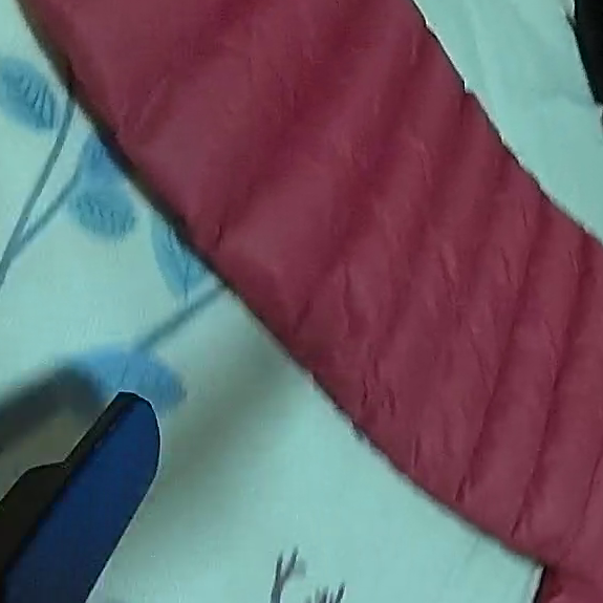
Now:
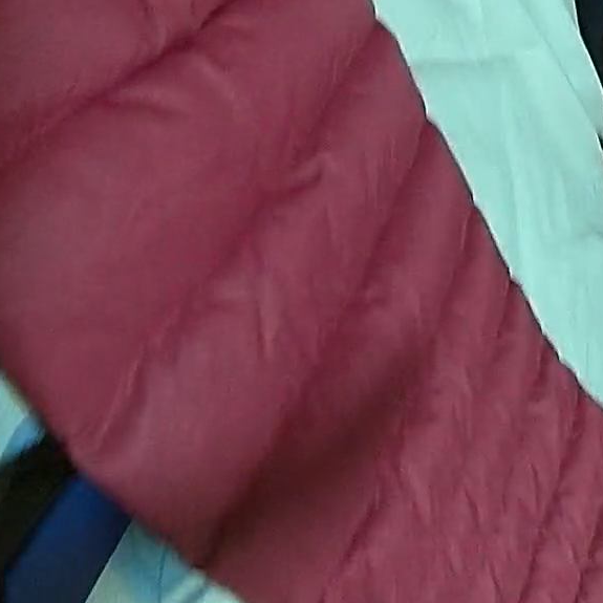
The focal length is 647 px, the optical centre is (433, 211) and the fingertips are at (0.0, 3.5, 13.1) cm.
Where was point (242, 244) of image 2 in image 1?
[236, 13]
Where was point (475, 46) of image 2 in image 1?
out of view
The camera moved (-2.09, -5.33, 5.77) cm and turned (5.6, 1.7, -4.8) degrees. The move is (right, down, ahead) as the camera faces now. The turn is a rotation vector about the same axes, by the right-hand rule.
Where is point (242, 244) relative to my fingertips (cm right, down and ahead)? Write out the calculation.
In image 1: (236, 13)
Lens distortion: too large to triangulate
Depth: about 13.5 cm
Right of the camera = (x - centre x) * depth / focal length = (242 - 433) * 13.5 / 647 = -4.0 cm
Down from the camera = (y - centre y) * depth / focal length = (244 - 211) * 13.5 / 647 = 0.7 cm
From the fingertips = (right, down, depth) - fingertips = (-4.0, 0.7, 13.5) - (0.0, 3.5, 13.1) = (-4.0, -2.8, 0.4) cm
Would the fingertips close on that exact spot? no
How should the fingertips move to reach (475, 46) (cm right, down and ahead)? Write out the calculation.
In image 1: out of view, so can't triangulate
Depth: about 32.1 cm
Right of the camera: about 2.2 cm
Down from the camera: about -8.4 cm
From the fingertips = (right, down, depth) - fingertips = (2.2, -8.4, 32.1) - (0.0, 3.5, 13.1) = (2.2, -11.9, 19.0) cm
Would the fingertips close on that exact spot? no
